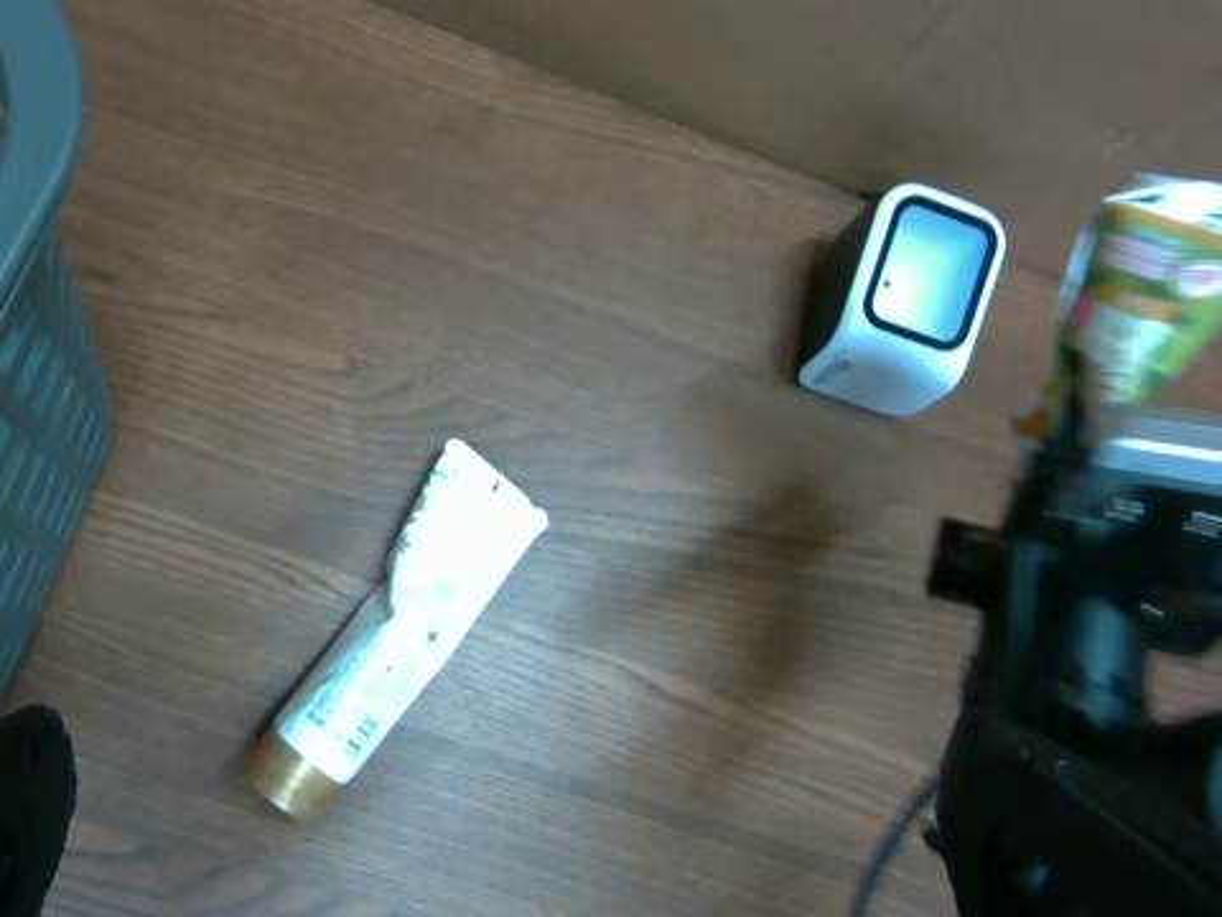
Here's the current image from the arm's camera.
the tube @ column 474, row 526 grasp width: 6 cm
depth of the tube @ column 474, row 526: 46 cm
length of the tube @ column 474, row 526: 21 cm
